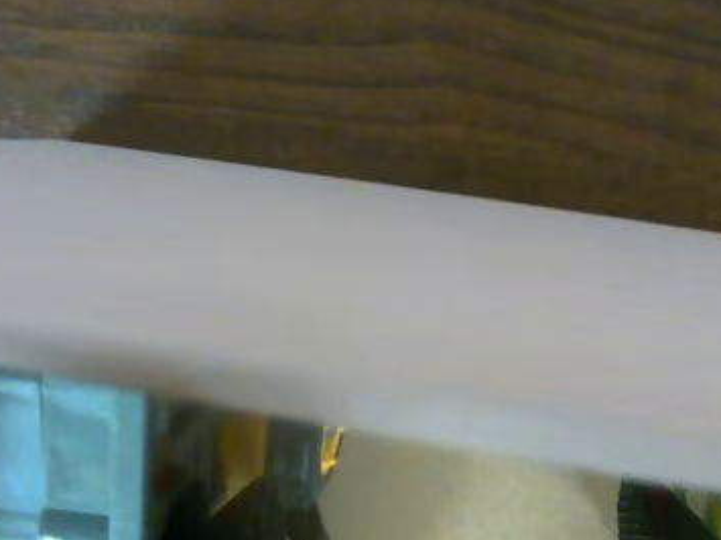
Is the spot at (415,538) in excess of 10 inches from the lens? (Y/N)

N.

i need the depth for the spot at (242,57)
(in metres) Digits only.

0.132

